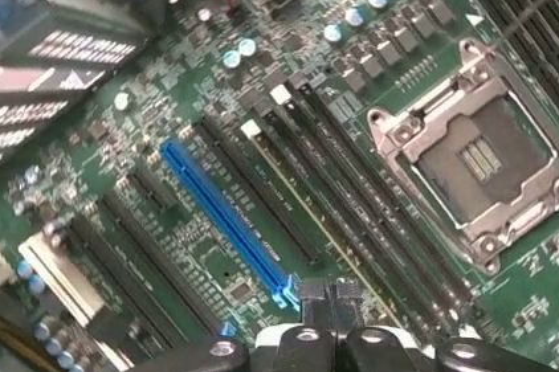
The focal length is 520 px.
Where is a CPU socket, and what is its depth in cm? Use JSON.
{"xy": [477, 154], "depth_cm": 25.5}
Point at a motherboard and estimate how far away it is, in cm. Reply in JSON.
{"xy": [413, 115], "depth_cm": 25.3}
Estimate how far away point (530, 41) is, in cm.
25.2
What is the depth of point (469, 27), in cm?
25.2
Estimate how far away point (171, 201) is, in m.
0.26
